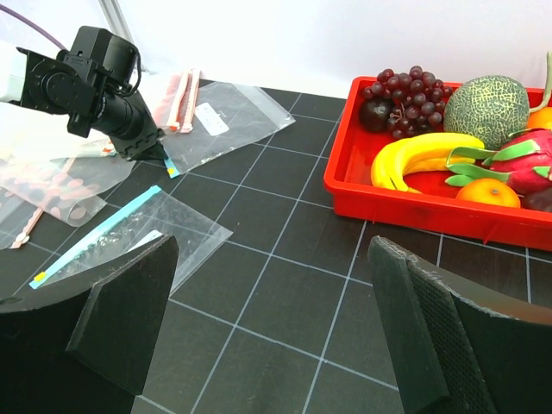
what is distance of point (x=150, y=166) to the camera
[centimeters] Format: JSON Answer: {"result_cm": 61.7}
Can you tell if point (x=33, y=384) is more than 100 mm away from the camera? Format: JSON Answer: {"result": false}
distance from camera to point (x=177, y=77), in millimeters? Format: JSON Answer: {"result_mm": 821}
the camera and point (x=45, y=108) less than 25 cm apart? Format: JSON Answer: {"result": false}
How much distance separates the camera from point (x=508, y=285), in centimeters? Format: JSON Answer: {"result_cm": 41.1}
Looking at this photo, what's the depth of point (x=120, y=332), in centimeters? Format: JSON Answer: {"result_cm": 9.7}
